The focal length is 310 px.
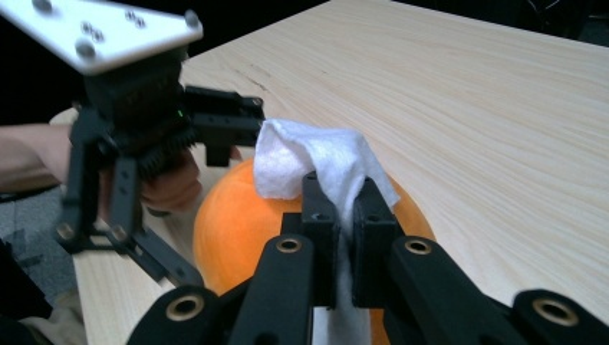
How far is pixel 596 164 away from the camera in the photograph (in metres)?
0.26

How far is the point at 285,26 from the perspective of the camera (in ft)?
1.88

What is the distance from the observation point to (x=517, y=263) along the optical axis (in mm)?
208

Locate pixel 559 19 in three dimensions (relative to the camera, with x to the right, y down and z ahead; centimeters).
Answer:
(117.3, -70.3, 142.7)

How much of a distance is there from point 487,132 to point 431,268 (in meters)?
0.29

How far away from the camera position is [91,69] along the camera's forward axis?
0.467 ft

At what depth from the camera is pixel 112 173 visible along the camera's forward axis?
0.18 m

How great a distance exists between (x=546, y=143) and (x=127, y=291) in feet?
1.23

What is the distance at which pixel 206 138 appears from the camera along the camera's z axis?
0.667 feet

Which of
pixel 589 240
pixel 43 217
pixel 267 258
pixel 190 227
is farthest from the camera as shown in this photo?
pixel 43 217

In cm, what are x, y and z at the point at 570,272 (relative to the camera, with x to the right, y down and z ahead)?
(17.2, 6.4, 20.0)

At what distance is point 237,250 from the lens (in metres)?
0.11

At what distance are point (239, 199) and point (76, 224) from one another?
8.8cm

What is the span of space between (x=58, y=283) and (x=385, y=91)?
1226mm

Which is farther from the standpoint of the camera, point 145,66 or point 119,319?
point 119,319

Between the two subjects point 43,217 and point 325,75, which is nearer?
point 325,75

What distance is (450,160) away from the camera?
283 mm
